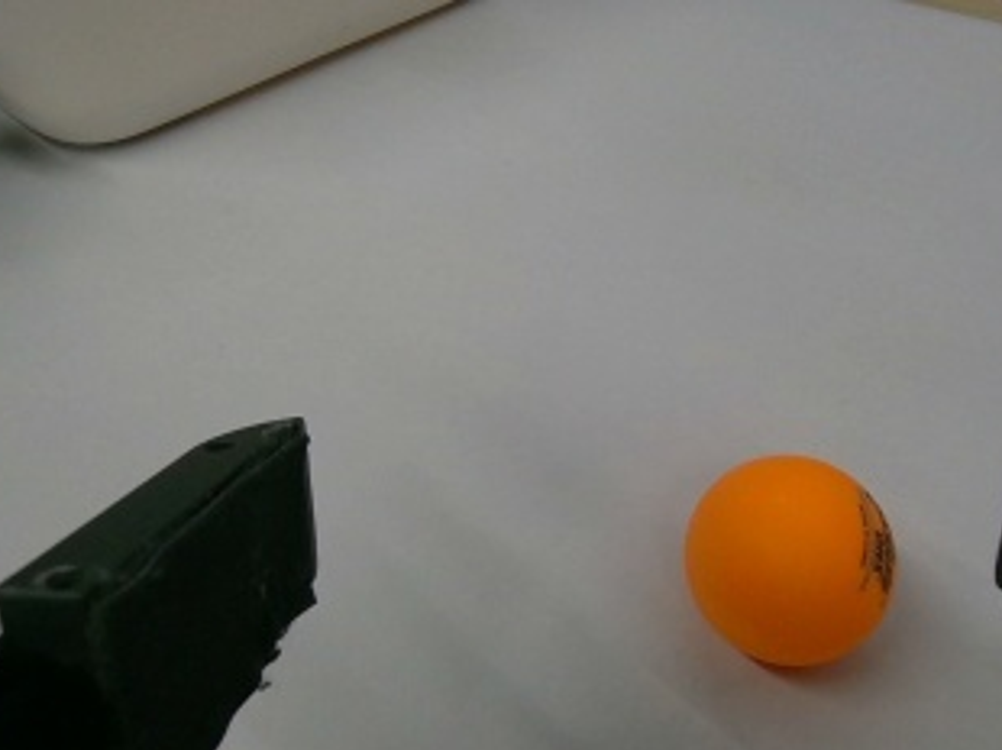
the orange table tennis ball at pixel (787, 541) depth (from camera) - 5.0 in
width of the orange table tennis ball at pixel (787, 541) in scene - 1.5 in
